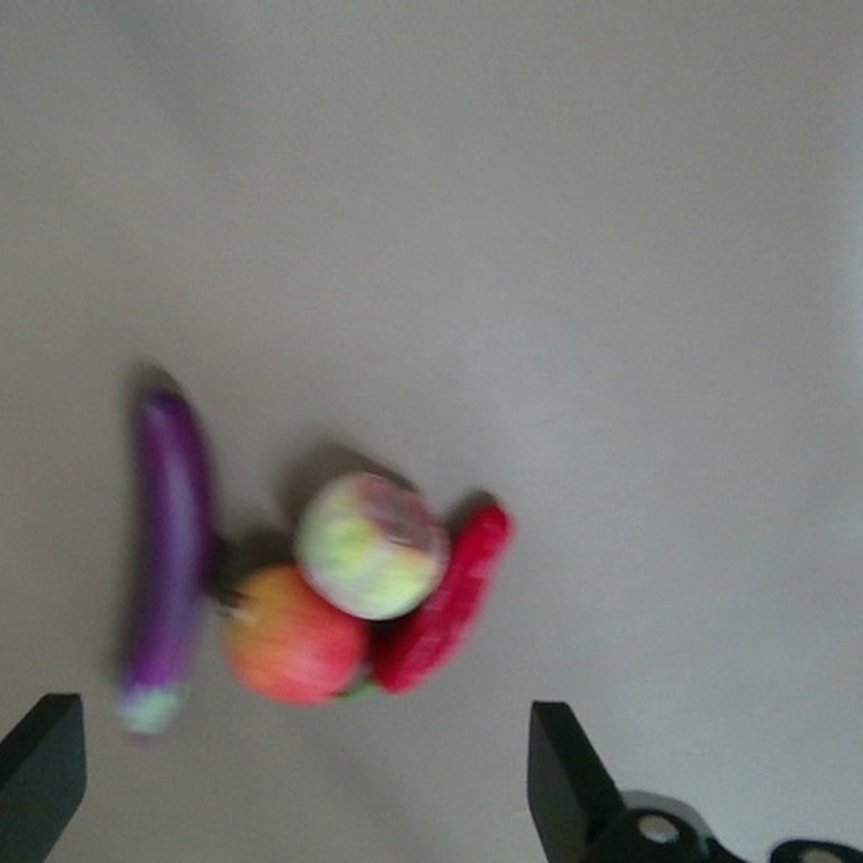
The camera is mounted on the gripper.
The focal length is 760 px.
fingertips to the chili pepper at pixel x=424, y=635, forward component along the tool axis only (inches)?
10.1in ahead.
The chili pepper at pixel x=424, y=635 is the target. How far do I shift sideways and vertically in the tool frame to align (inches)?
It's 1.9in to the right and 2.4in down in the gripper's frame.
